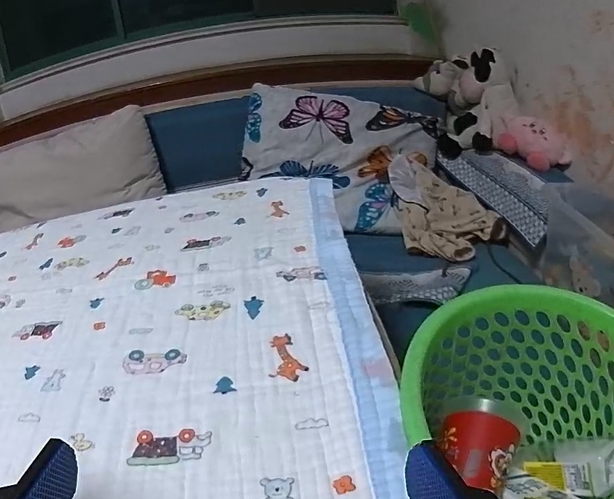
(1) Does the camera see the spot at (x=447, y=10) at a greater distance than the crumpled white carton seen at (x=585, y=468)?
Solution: yes
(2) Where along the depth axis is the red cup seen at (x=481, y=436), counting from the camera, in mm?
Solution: roughly 312 mm
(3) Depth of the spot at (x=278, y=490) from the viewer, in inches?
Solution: roughly 8.5 in
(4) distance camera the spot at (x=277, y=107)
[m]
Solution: roughly 1.246 m
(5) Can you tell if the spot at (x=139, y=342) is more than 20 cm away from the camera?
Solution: yes
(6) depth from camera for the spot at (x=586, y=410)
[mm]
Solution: roughly 350 mm
